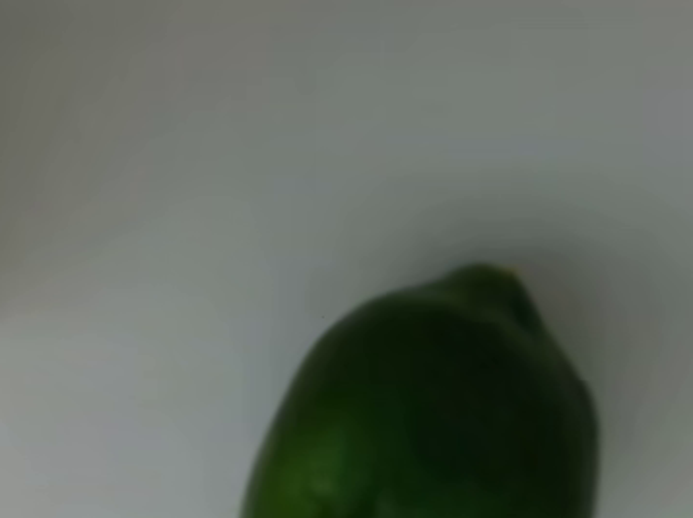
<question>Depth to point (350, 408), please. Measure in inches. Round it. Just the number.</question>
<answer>8</answer>
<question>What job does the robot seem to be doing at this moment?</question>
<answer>It may be moving in to pick up a green fruit, though no gripper is visible.</answer>
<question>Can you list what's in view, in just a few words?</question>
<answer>A green fruit, plain pale surface</answer>
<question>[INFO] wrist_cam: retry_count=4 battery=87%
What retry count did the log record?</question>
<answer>4 retries</answer>
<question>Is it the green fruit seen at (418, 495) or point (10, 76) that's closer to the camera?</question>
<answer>green fruit seen at (418, 495)</answer>
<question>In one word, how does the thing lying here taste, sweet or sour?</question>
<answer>Unknown</answer>
